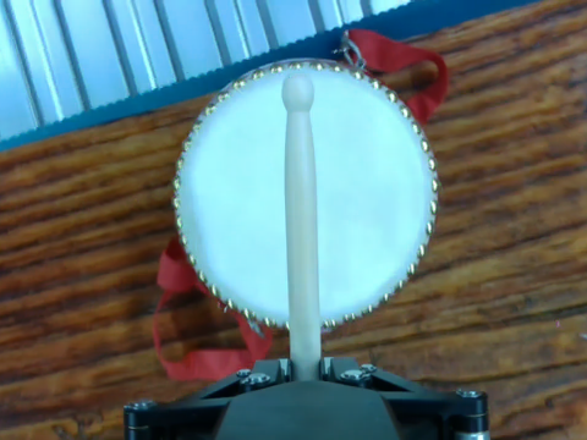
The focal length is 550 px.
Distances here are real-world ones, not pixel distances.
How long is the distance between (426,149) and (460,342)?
19.3 cm

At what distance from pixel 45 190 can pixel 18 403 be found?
0.591 feet

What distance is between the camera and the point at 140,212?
1.504 feet

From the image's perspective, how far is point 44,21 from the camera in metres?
0.459

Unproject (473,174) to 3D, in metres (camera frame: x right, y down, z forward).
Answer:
(0.147, -0.037, 0.447)

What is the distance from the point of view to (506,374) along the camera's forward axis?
0.451 metres

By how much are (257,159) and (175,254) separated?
4.89 inches

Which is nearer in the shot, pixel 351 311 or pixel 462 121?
pixel 351 311

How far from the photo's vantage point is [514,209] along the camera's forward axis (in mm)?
447

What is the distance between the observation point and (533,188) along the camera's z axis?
17.55 inches

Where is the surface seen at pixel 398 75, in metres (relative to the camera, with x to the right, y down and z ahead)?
(0.085, -0.117, 0.447)

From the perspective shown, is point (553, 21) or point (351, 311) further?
point (553, 21)

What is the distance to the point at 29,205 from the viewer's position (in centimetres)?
46.2

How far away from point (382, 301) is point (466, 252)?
136 mm

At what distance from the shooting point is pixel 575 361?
44.8 cm

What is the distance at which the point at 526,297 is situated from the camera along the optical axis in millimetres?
448

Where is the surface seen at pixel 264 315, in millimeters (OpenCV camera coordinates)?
(-18, 60, 346)

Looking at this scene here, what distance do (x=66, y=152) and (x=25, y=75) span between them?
0.072 m

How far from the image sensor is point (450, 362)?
1.485 ft

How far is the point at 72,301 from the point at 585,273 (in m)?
0.422
